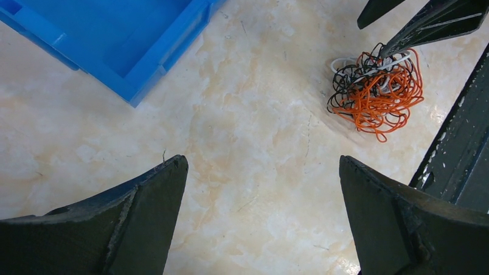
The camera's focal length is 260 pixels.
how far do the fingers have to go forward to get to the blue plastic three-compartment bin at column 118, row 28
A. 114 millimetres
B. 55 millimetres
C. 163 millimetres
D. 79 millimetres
C. 163 millimetres
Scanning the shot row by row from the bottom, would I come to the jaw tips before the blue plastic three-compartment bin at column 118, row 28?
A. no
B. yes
B. yes
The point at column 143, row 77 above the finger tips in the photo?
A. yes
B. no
A. yes
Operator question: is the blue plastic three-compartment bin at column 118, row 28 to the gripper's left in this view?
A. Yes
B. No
A. Yes
